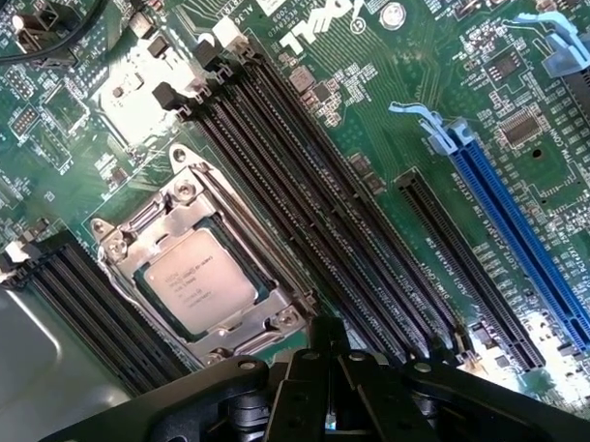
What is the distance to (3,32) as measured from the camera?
0.156 m

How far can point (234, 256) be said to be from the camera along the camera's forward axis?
0.159m

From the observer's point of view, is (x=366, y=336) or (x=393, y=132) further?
(x=366, y=336)

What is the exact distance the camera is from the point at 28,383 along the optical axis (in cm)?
17.7

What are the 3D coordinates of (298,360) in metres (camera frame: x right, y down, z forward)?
(0.001, 0.040, 0.107)

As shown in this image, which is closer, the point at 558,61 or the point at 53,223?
the point at 558,61

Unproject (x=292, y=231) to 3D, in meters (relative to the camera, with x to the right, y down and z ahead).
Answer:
(-0.001, 0.004, 0.152)

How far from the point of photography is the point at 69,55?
0.150m

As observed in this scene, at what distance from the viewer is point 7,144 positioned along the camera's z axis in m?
0.173

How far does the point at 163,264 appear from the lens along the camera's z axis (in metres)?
0.166

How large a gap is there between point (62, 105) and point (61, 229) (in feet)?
0.194

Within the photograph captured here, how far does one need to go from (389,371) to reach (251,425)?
0.040 m

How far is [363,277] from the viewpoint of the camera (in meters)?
0.153

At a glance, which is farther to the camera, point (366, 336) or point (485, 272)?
point (366, 336)

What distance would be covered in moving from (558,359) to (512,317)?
0.113 ft

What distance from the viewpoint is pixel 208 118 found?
0.472 feet

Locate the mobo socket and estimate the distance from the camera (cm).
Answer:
[203,279], 16.4 cm
